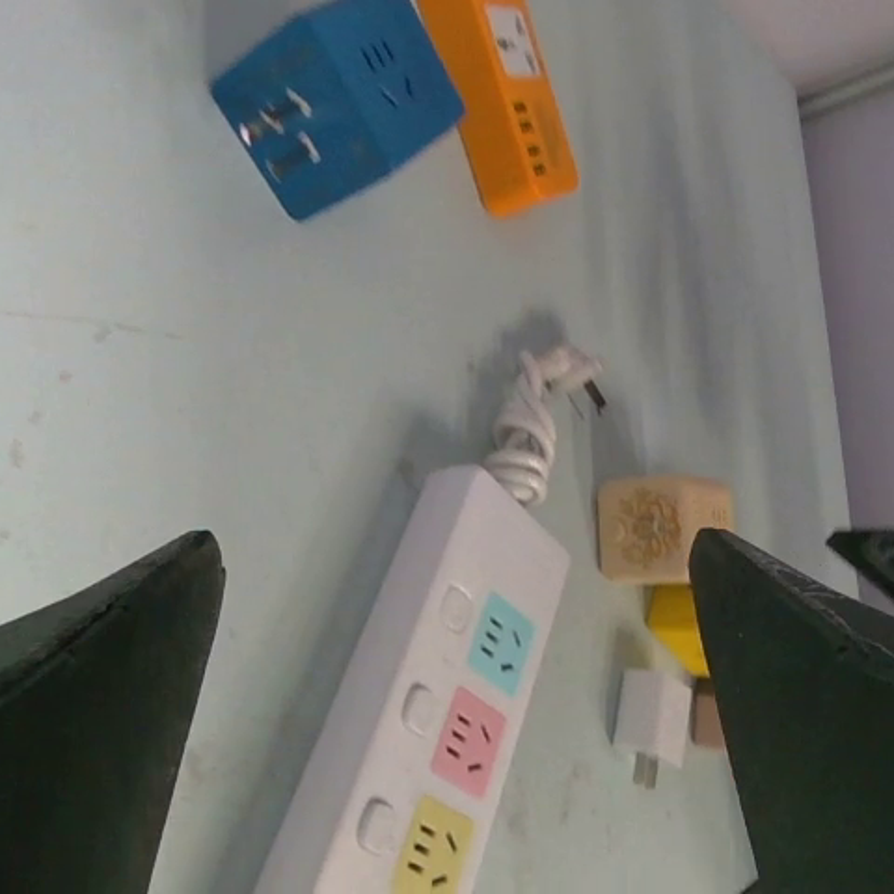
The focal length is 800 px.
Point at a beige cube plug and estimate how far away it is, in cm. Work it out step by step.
Position in the image: (656, 511)
Opposite edges: (665, 475), (665, 582)
Size in pixels = 582 - 475 = 107 px
True size ~ 5.8 cm
Depth = focal length * true size / size in pixels = 800 * 5.8 / 107 = 43.4 cm
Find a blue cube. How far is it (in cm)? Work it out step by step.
Position in the image: (338, 101)
Opposite edges: (248, 153), (429, 41)
Size in pixels = sqrt((429 - 248)**2 + (153 - 41)**2) = 213 px
True size ~ 7.9 cm
Depth = focal length * true size / size in pixels = 800 * 7.9 / 213 = 29.7 cm
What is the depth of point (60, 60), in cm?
25.6
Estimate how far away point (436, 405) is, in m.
0.368
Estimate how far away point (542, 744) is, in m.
0.392
